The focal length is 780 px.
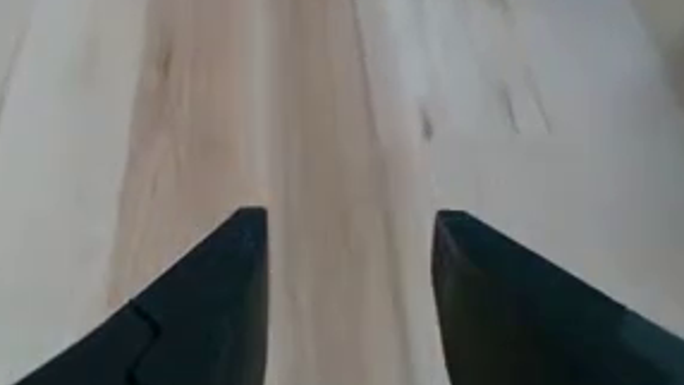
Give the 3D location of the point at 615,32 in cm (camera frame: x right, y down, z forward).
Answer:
(9.4, -5.6, 27.1)

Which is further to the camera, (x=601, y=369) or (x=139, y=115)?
(x=139, y=115)

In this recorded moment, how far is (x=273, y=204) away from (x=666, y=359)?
164 mm

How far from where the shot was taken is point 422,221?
223 millimetres

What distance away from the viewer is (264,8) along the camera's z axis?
277 mm

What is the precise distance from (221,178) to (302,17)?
76 millimetres

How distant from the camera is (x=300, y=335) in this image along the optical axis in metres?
0.201

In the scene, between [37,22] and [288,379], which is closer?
[288,379]

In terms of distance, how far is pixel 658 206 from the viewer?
228mm

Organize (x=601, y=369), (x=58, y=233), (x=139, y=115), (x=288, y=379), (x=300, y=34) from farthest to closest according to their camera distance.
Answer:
(x=300, y=34), (x=139, y=115), (x=58, y=233), (x=288, y=379), (x=601, y=369)

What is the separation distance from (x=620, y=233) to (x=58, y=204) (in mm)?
159

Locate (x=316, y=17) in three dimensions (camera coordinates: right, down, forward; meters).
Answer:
(-0.009, -0.063, 0.274)

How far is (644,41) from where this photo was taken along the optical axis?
0.883 feet

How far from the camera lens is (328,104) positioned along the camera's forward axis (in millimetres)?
249

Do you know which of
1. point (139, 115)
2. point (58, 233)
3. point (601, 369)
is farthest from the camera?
point (139, 115)

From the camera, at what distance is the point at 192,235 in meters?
0.219

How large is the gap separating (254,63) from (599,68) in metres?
0.114

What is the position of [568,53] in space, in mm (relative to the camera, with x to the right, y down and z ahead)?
(76, -47, 265)

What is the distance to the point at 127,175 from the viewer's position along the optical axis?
0.755ft

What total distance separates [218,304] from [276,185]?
15.4cm

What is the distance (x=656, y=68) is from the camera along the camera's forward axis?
26.1 cm

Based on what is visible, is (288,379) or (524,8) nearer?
(288,379)

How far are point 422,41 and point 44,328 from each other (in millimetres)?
152
